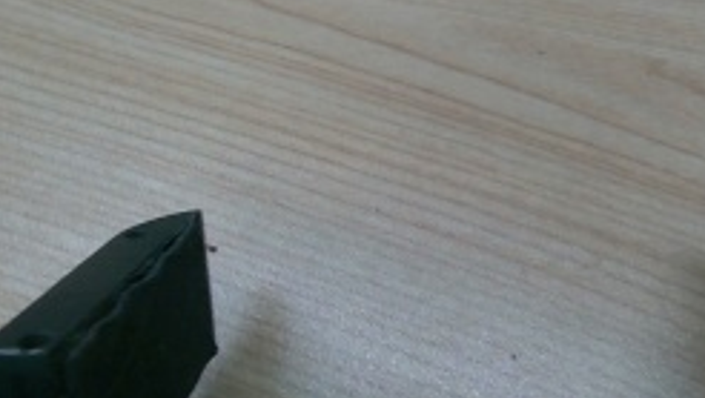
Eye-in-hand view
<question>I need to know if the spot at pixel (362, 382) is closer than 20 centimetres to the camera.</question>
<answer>yes</answer>
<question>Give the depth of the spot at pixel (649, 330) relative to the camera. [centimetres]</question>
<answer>9.5</answer>
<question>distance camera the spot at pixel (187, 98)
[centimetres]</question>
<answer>13.0</answer>
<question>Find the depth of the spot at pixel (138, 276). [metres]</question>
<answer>0.074</answer>
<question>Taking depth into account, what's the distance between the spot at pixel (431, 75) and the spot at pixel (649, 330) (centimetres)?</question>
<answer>6.2</answer>
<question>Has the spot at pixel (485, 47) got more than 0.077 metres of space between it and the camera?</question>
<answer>yes</answer>
